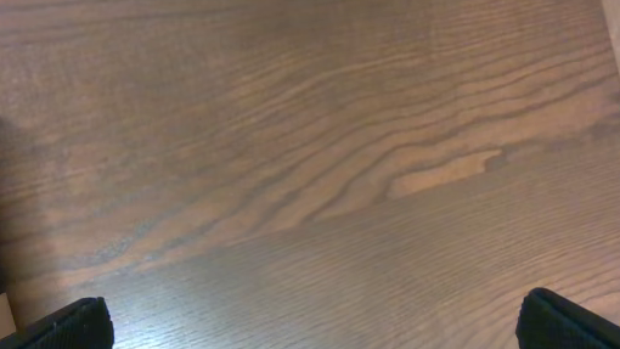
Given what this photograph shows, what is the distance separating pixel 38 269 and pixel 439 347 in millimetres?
343

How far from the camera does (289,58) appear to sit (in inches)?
13.43

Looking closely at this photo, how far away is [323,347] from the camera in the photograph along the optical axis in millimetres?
336

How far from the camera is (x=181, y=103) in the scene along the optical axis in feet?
1.054

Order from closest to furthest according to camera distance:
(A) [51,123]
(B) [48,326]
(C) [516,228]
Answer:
(B) [48,326] → (A) [51,123] → (C) [516,228]

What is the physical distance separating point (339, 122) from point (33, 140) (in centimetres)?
24.4

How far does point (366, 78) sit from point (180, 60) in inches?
6.29

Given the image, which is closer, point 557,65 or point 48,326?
point 48,326

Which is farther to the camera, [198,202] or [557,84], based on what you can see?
[557,84]

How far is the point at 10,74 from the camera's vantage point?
0.296 meters

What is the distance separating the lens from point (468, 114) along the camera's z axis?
374 mm

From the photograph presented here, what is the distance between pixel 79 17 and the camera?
308 millimetres

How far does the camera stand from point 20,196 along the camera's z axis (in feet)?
0.965

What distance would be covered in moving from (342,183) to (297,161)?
4.4 centimetres

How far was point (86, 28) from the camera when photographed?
309 mm

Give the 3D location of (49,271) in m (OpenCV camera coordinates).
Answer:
(-0.200, 0.075, 0.296)

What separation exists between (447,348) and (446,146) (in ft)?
0.609

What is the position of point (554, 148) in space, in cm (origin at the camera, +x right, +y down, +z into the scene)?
(24.2, -2.5, 39.2)

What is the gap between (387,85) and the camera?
1.176 ft

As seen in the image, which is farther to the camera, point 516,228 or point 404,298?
point 516,228

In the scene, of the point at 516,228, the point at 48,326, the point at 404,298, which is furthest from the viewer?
the point at 516,228

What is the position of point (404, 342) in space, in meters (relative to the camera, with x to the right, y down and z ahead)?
(0.084, 0.150, 0.351)

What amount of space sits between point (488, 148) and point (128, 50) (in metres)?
0.329
